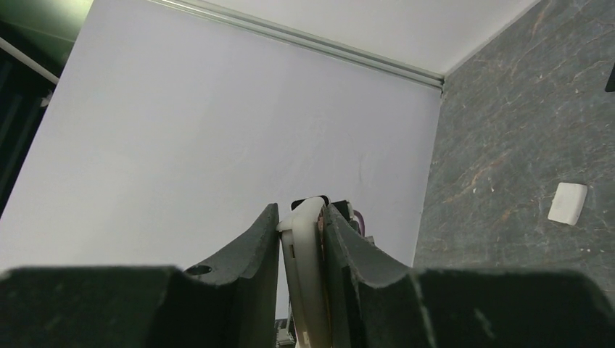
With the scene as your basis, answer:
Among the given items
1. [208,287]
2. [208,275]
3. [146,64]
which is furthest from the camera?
[146,64]

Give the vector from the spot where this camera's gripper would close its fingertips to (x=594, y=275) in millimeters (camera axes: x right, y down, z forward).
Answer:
(305, 89, 178)

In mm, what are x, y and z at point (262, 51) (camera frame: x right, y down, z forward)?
(-116, -327, 831)

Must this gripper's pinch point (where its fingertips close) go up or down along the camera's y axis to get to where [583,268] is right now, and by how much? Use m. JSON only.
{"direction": "down", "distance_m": 0.085}

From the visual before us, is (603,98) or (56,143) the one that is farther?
(56,143)

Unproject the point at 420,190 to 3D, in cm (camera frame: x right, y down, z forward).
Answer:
(29.3, 3.9, 80.3)

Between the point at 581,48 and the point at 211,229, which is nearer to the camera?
the point at 581,48

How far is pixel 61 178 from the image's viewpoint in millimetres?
722

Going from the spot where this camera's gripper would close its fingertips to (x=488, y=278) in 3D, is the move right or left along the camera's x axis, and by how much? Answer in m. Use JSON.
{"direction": "right", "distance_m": 0.021}

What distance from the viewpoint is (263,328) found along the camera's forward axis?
0.087 metres

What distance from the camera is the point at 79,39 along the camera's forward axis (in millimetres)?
776

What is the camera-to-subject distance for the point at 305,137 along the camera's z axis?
0.810 m

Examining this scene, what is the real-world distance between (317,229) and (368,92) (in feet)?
2.577

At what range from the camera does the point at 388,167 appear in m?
0.825

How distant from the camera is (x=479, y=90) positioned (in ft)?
2.078

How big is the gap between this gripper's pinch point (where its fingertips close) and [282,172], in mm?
642

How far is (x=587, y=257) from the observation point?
1.106 ft

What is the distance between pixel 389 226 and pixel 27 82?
2.239 metres

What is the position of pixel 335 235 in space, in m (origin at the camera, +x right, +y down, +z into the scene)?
(0.010, 0.020, 0.104)

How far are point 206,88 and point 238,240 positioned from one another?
0.775 metres

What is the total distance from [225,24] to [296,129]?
1.126ft

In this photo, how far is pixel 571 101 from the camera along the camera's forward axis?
409 millimetres

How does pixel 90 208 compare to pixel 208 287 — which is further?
pixel 90 208

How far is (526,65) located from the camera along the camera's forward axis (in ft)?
1.680

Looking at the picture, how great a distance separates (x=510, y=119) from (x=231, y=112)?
0.601 m

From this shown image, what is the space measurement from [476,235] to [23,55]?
91.96 inches

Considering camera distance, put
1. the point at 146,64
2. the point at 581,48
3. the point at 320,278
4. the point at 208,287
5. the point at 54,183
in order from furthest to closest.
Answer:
the point at 146,64, the point at 54,183, the point at 581,48, the point at 320,278, the point at 208,287
